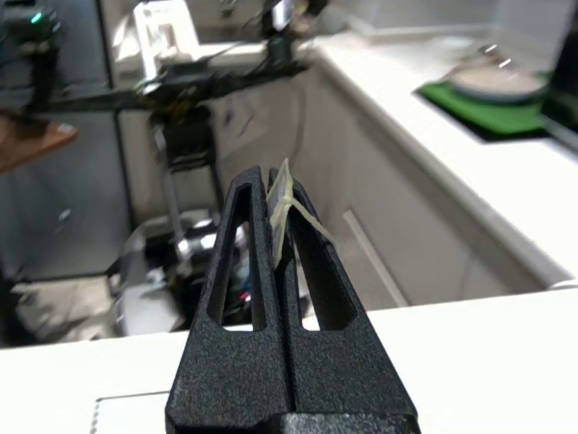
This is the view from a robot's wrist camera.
the spot at pixel column 235, row 107 distance from lens - 1.60 m
the spot at pixel column 391, row 266 distance from lens - 1.23 m
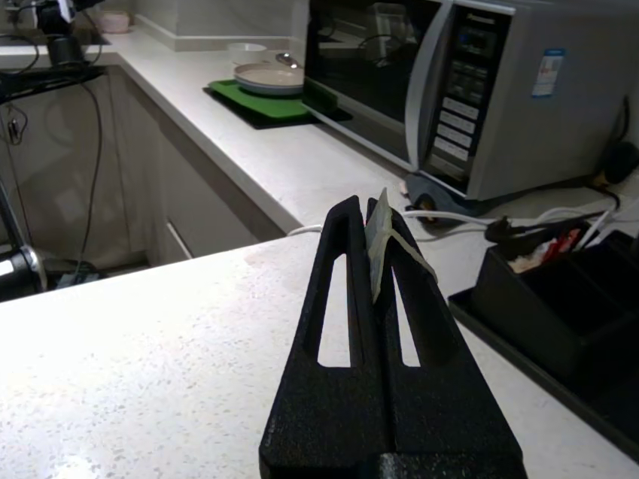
the spot at pixel column 476, row 214 distance from lens - 0.72 m
the spot at pixel column 0, row 343 distance from lens - 0.44 m
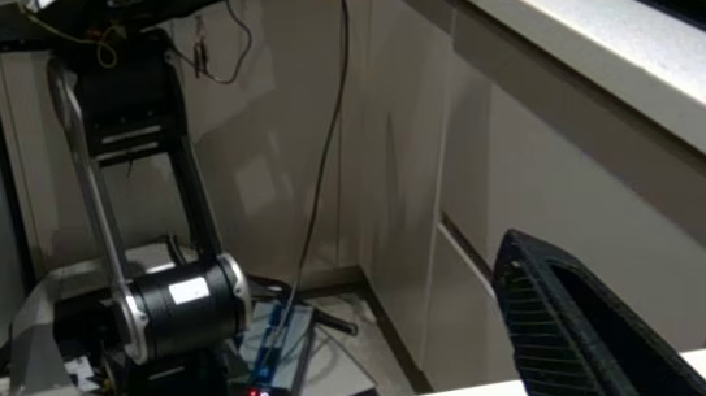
the spot at pixel column 395, row 13 distance from lens - 1.49 m
the spot at pixel column 507, row 53 distance from lens - 1.15 m
